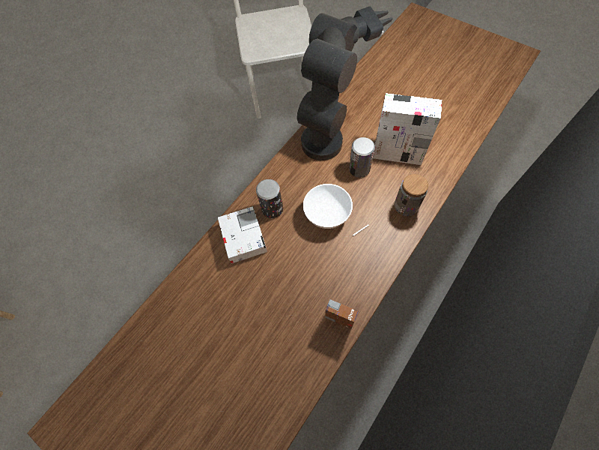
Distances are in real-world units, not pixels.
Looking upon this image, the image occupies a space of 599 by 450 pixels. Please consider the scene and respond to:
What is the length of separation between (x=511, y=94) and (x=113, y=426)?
5.095 feet

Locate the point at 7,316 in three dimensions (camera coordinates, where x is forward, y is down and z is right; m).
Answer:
(1.940, 0.478, -1.518)

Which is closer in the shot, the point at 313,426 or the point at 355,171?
the point at 355,171

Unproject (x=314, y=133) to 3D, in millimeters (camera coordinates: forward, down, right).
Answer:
(1138, -280, 45)

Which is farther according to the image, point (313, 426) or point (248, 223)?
point (313, 426)

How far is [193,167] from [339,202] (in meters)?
1.486

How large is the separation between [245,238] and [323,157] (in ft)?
1.207

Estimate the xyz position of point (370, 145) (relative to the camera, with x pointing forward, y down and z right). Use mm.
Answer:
(1073, -227, 204)

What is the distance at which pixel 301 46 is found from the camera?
211.1cm

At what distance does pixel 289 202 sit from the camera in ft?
3.755

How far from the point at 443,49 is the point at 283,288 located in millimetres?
1081

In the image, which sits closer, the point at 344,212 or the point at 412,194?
the point at 412,194

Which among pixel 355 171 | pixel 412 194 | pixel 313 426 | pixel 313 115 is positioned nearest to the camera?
pixel 412 194

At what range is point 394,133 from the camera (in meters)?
1.073

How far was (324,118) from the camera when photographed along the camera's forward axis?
41.55 inches

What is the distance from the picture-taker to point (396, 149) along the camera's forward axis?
1.137 metres

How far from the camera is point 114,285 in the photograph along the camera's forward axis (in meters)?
2.031

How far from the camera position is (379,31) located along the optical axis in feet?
3.842

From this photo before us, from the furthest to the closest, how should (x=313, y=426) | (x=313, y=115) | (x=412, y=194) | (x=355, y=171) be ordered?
(x=313, y=426), (x=355, y=171), (x=313, y=115), (x=412, y=194)

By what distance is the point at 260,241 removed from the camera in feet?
3.430

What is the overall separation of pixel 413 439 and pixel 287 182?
780mm

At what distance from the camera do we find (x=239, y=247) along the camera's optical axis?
104.0 cm

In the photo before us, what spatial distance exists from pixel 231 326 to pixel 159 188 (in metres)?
1.550
